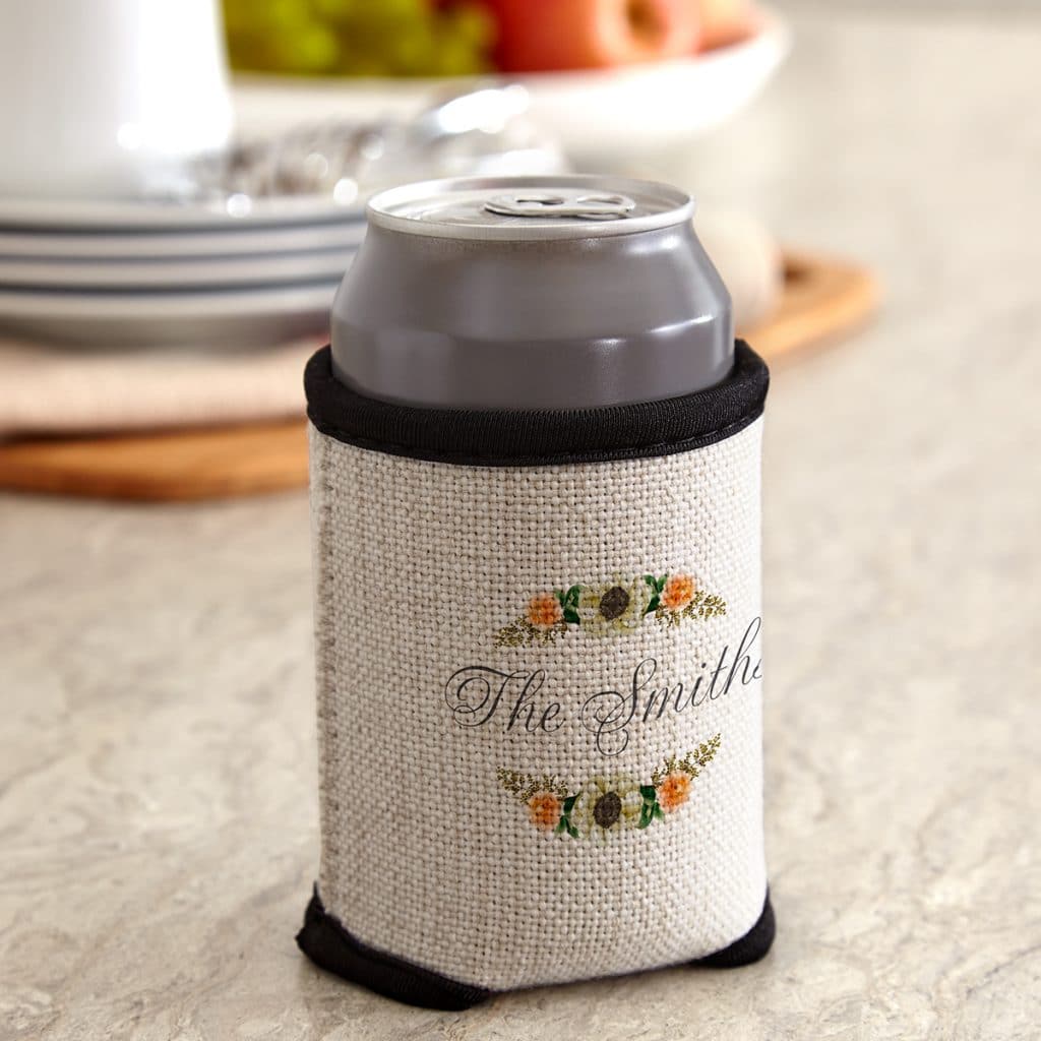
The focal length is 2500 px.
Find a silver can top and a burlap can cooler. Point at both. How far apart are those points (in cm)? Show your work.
Silver can top: pixel (530, 207), depth: about 41.1 cm
Burlap can cooler: pixel (537, 690), depth: about 41.8 cm
Difference in the image plane: about 8.0 cm
Depth difference = 41.8 - 41.1 = 0.7 cm
Distance = sqrt(difference in the image plane^2 + depth difference^2) = sqrt(8.0^2 + 0.7^2) = 8.0 cm
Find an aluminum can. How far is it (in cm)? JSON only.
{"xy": [532, 298], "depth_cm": 39.8}
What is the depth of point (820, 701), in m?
0.566
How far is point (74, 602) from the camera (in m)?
0.626
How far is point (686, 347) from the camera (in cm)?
40.9
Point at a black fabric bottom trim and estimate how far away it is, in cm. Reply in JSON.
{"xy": [450, 991], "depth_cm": 43.7}
